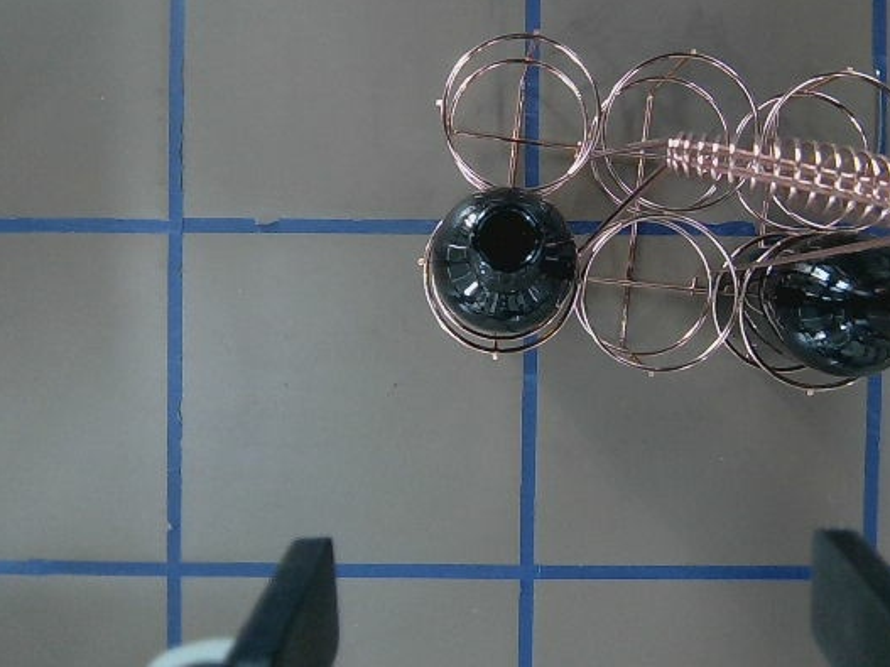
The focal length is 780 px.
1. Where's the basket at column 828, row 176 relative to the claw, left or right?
right
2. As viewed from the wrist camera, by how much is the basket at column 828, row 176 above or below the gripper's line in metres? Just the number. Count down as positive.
-0.077
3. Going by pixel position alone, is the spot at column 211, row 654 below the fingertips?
yes
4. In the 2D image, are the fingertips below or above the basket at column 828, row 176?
below
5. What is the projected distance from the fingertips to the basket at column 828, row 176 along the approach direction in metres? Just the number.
0.063
